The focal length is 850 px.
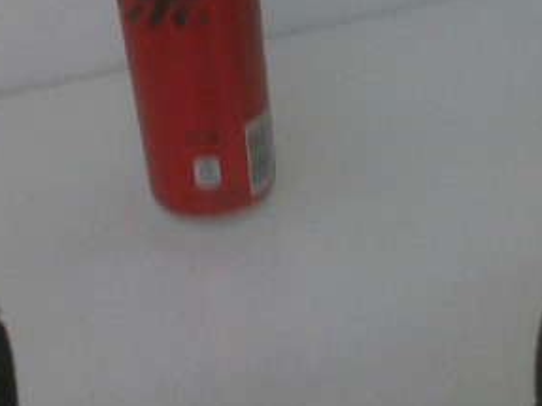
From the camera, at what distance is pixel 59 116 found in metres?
0.464

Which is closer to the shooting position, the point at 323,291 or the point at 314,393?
the point at 314,393

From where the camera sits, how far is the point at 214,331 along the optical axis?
317 mm

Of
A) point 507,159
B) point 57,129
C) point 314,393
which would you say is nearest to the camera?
point 314,393

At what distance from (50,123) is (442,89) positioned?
212 millimetres

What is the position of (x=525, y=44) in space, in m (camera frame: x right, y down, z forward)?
(0.147, -0.092, 0.492)

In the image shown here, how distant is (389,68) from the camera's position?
480 millimetres

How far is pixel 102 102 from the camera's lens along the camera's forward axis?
1.559 feet

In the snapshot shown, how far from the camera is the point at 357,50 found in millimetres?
504

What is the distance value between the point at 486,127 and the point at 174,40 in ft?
0.606

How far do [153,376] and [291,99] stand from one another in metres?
0.204

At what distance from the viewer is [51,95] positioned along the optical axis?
0.486 meters

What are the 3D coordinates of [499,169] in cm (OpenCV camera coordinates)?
(10.3, -1.6, 38.9)

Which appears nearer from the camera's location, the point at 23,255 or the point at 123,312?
the point at 123,312

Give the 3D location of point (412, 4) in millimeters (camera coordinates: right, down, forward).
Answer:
(92, -129, 552)

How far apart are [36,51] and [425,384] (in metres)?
0.311

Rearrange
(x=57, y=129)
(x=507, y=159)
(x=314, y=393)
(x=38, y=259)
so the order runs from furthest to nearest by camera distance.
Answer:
1. (x=57, y=129)
2. (x=507, y=159)
3. (x=38, y=259)
4. (x=314, y=393)

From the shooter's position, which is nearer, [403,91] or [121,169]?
[121,169]

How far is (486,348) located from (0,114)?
299mm

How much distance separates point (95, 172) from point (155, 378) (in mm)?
144

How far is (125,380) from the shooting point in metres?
0.299

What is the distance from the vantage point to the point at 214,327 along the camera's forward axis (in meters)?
0.318

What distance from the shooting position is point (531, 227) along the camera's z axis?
0.352 metres
